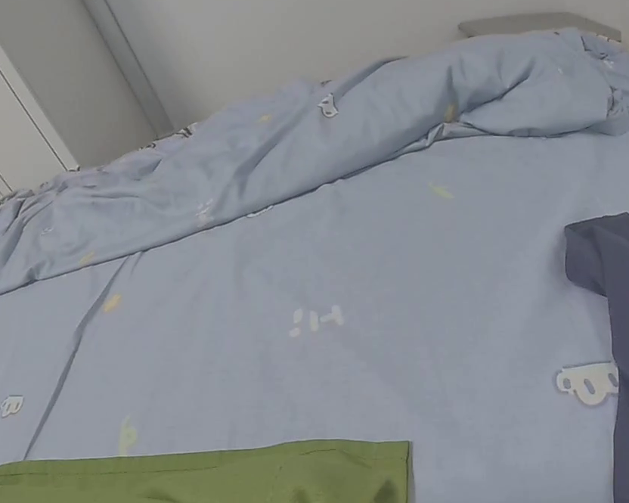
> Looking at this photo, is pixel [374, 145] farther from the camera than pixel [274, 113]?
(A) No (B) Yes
(A) No
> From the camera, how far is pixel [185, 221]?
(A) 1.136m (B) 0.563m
(B) 0.563m
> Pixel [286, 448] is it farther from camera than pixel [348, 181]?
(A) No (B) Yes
(A) No
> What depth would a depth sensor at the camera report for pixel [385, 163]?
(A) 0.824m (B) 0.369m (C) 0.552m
(C) 0.552m
